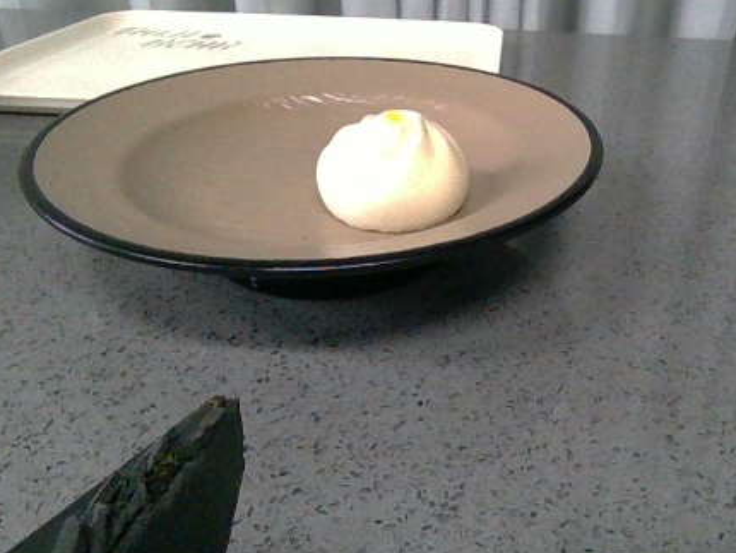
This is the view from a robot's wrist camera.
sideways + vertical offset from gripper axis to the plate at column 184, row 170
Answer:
124 millimetres left, 42 millimetres down
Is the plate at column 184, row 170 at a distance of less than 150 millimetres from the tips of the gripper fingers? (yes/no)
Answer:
No
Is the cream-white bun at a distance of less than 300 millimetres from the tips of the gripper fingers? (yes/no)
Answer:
Yes
